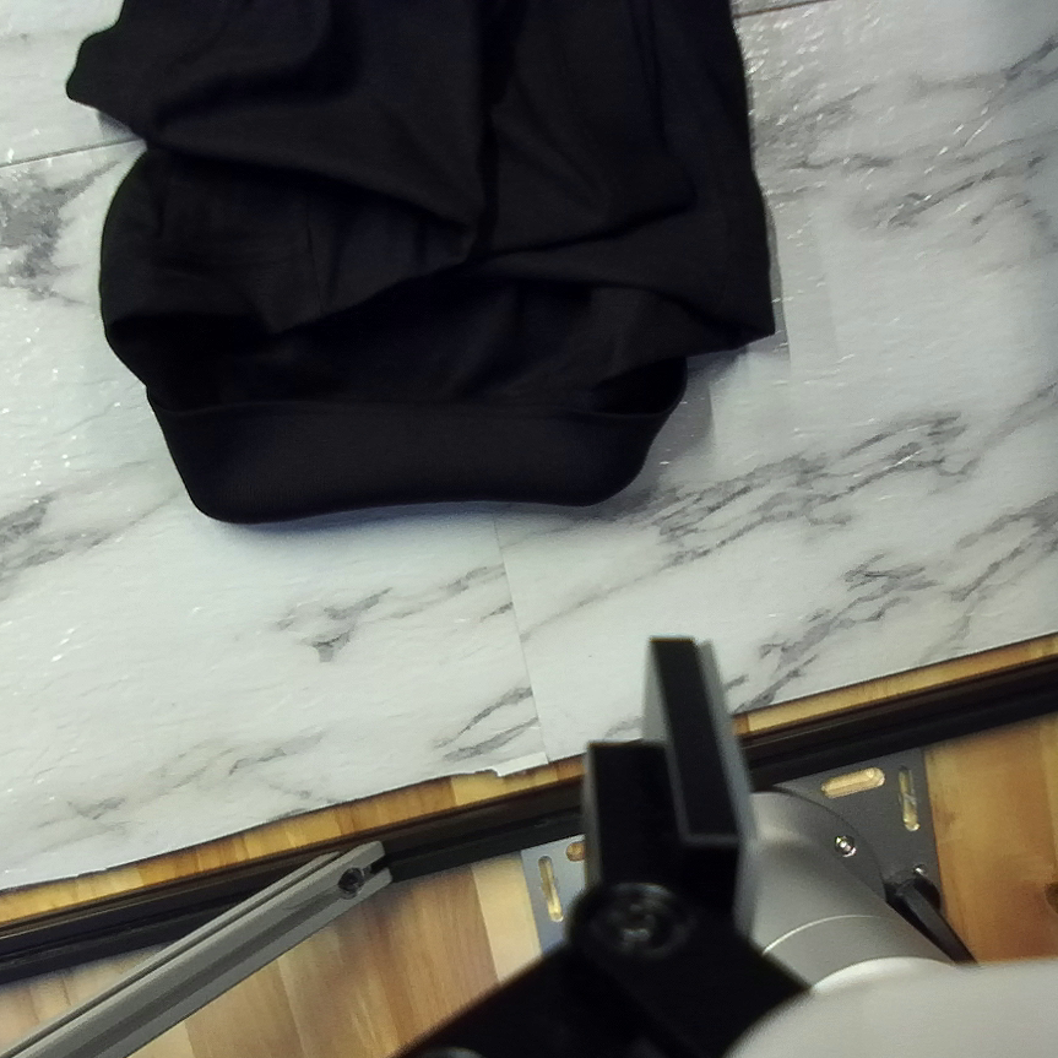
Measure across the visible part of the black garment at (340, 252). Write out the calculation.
Actual size ≈ 25.1 cm
Edges: (103, 266), (764, 229)
Size in the image = sqrt((764 - 103)^2 + (266 - 229)^2) = 662 px
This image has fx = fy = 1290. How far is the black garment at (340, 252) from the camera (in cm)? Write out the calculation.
Distance = focal length * actual size / size in the image = 1290 * 25.1 / 662 = 48.9 cm
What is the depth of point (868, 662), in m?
0.569
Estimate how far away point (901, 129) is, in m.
0.526
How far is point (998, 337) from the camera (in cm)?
55.0
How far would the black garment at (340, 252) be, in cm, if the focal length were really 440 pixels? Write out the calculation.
Distance = focal length * actual size / size in the image = 440 * 25.1 / 662 = 16.7 cm
